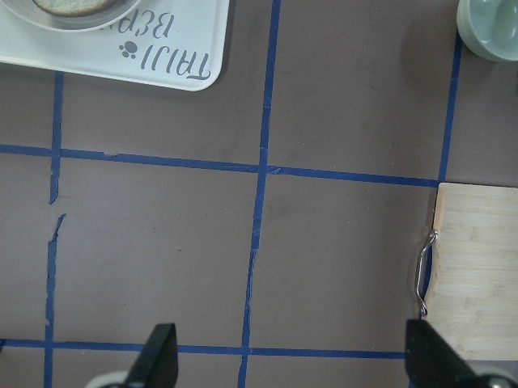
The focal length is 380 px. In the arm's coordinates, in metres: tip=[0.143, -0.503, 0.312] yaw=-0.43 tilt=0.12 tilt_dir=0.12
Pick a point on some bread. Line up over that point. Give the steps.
Bread: at (69, 11)
Where the gripper would land: (245, 228)
Gap right in the image ≈ -0.190 m
Gap up in the image ≈ 0.254 m
Image right, in the arm's axes = (cos(yaw), sin(yaw)) = (cos(-0.43), sin(-0.43)) = (0.909, -0.417)
Image up, in the arm's axes = (-sin(yaw), cos(yaw)) = (0.417, 0.909)
Move = gap right × image right + gap up × image up = -0.190 × (0.909, -0.417) + 0.254 × (0.417, 0.909) = (-0.067, 0.310) m
Target = tip + move = (0.143, -0.503) + (-0.067, 0.310) = (0.076, -0.193) m
Distance to move = √((-0.067)² + 0.310²) = 0.317 m
Lined up already (within 0.02 m)? 0.317 ≥ 0.02, so no
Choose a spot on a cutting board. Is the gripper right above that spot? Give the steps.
Cutting board: at (472, 295)
Where the gripper would land: (245, 228)
Gap right in the image ≈ 0.301 m
Gap up in the image ≈ -0.101 m
Image right, in the arm's axes = (cos(yaw), sin(yaw)) = (cos(-0.43), sin(-0.43)) = (0.909, -0.417)
Image up, in the arm's axes = (-sin(yaw), cos(yaw)) = (0.417, 0.909)
Move = gap right × image right + gap up × image up = 0.301 × (0.909, -0.417) + (-0.101) × (0.417, 0.909) = (0.231, -0.217) m
Target = tip + move = (0.143, -0.503) + (0.231, -0.217) = (0.374, -0.720) m
Distance to move = √(0.231² + (-0.217)²) = 0.317 m
Lined up (within 0.02 m)? 0.317 ≥ 0.02, so no
